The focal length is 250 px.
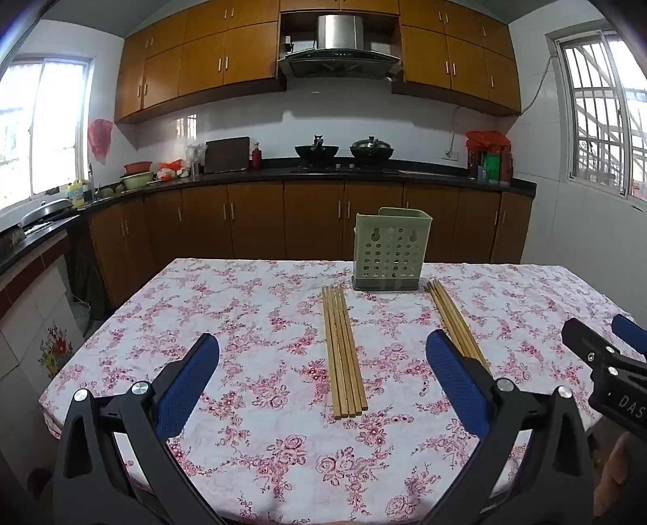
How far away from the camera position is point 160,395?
0.203 feet

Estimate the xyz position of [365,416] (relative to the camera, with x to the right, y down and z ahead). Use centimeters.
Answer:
(4.3, 15.6, 21.5)

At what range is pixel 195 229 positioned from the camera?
1.587m

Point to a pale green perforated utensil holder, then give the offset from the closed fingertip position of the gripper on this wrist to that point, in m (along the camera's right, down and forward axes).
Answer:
(390, 250), offset (0.117, -0.054, 0.287)

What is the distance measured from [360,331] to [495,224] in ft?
5.664

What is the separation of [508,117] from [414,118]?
0.949 metres

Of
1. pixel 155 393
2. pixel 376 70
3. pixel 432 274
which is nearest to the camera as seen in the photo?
pixel 155 393

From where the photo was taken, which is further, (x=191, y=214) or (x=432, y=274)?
(x=191, y=214)

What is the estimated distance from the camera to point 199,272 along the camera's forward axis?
50.6 cm

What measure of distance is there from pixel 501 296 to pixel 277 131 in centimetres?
197.0

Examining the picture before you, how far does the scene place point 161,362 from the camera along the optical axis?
0.853ft

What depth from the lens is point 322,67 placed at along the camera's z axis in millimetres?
1423

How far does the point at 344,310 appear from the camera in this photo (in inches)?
15.29

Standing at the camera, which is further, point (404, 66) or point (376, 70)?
point (376, 70)

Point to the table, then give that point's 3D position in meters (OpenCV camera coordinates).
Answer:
(243,444), at (-0.074, 0.171, 0.178)

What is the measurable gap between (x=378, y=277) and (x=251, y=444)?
0.340 m

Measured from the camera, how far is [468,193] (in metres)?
1.441

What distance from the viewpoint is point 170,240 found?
5.332 ft

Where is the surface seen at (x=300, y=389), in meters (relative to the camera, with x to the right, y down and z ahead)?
(-0.024, 0.140, 0.249)
